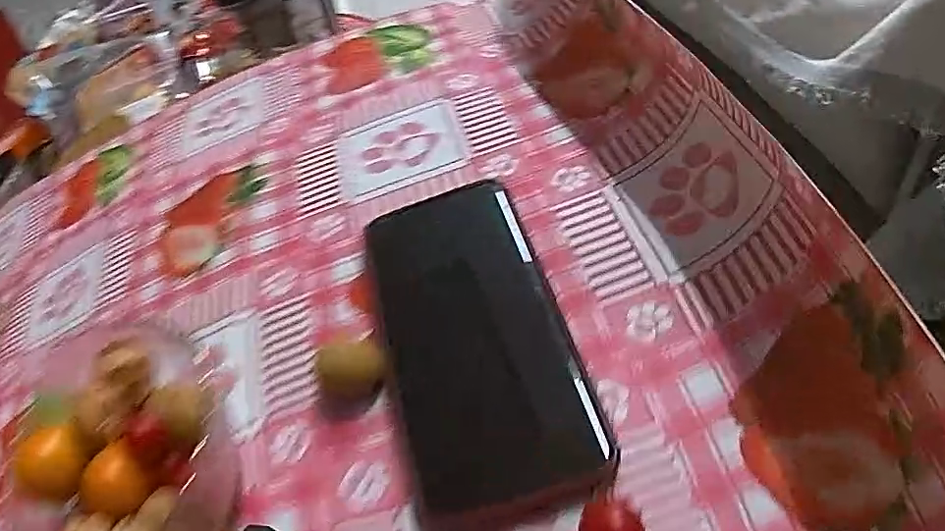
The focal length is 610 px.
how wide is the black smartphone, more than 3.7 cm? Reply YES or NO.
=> YES.
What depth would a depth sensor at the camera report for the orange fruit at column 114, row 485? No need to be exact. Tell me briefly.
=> 19 cm.
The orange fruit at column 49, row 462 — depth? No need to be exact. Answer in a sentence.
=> It's about 19 cm away.
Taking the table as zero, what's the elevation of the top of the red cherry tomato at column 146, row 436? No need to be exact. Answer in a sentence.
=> Its top is 4 cm up.
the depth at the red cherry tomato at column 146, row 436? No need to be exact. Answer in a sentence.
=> The depth is 20 cm.
